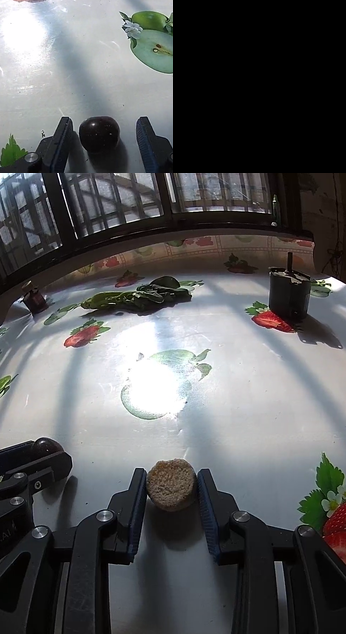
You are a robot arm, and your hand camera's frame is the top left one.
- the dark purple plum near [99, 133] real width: 1.0 inches
